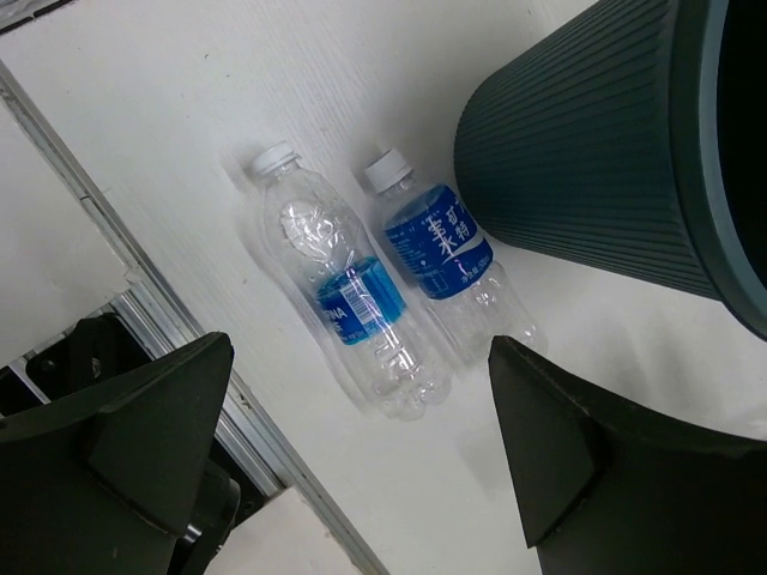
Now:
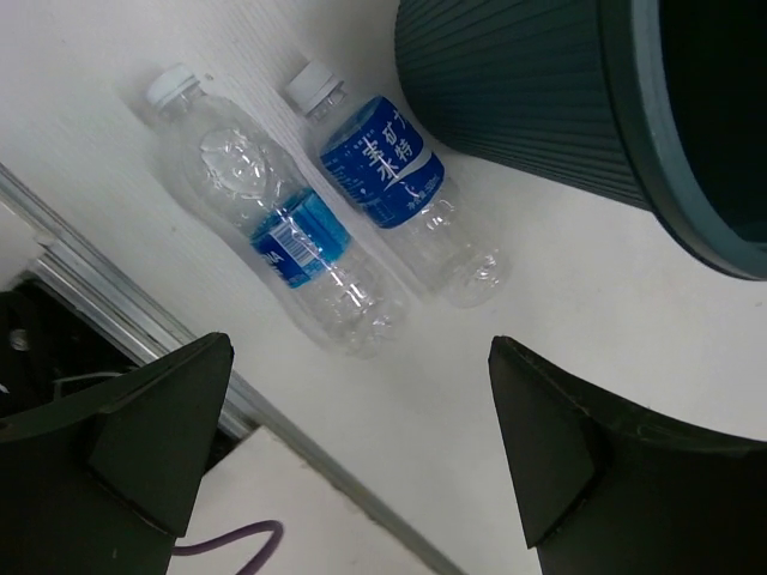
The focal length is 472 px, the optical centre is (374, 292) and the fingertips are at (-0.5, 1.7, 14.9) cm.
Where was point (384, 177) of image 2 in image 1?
[444, 252]
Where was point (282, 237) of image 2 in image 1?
[349, 295]
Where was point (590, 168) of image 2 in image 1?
[632, 250]
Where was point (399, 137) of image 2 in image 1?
[459, 219]
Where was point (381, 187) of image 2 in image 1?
[440, 260]
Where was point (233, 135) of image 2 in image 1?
[316, 204]
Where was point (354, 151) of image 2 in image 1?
[419, 227]
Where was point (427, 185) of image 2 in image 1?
[479, 262]
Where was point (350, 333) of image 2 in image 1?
[397, 393]
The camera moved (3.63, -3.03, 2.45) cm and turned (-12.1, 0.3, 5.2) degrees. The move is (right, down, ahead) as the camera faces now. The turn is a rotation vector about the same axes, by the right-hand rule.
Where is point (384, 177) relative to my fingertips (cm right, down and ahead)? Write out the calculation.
Same point in image 1: (444, 252)
Lens distortion: small
Corrected for the turn = (444, 252) rotated by (12.1, -0.3, -5.2) degrees = (436, 142)
Parallax in x = 436 - 384 = 52 px
Pixels from centre = 436 - 374 = 62 px
Depth = (focal length · move right - pixels from centre · move ahead) / parallax = (472 · 3.63 - 62 · 2.45) / 52 = (1713.36 - 151.9) / 52 = 1561.46 / 52 = 30.0 cm
Right of the camera = (x - centre x) · depth / focal length = (384 - 374) · 30.0 / 472 = 0.6 cm
Down from the camera = (y - centre y) · depth / focal length = (177 - 292) · 30.0 / 472 = -7.3 cm
From the fingertips = (right, down, depth) - fingertips = (0.6, -7.3, 30.0) - (-0.5, 1.7, 14.9) = (1.1, -9.0, 15.1) cm
Between the fingers? no
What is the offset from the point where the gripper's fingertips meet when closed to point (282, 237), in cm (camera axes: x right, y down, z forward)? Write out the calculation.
Same point in image 1: (349, 295)
Lens distortion: small
Corrected for the turn = (349, 295) rotated by (12.1, -0.3, -5.2) degrees = (342, 197)
Parallax in x = 342 - 282 = 60 px
Pixels from centre = 342 - 374 = -32 px
Depth = (focal length · move right - pixels from centre · move ahead) / parallax = (472 · 3.63 - (-32) · 2.45) / 60 = (1713.36 - (-78.4)) / 60 = 1791.76 / 60 = 29.9 cm
Right of the camera = (x - centre x) · depth / focal length = (282 - 374) · 29.9 / 472 = -5.8 cm
Down from the camera = (y - centre y) · depth / focal length = (237 - 292) · 29.9 / 472 = -3.5 cm
From the fingertips = (right, down, depth) - fingertips = (-5.8, -3.5, 29.9) - (-0.5, 1.7, 14.9) = (-5.3, -5.2, 15.0) cm
Between the fingers? no
